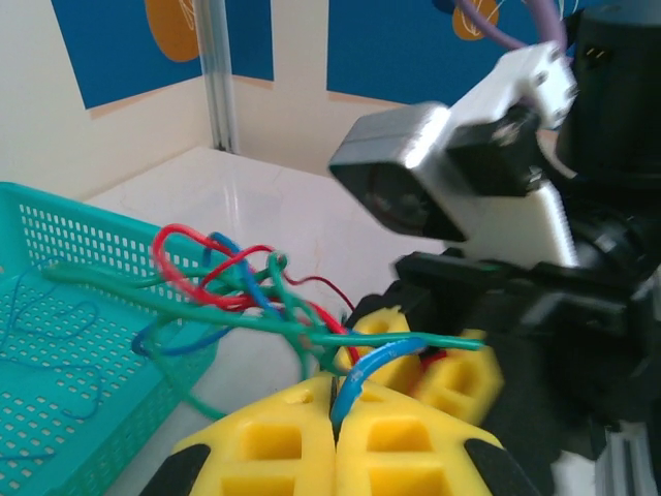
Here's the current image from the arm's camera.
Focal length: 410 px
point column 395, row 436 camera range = 7.2 centimeters
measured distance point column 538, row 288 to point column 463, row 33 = 55.7 centimeters
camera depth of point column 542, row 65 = 11.1 centimeters
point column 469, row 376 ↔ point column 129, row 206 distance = 60.6 centimeters
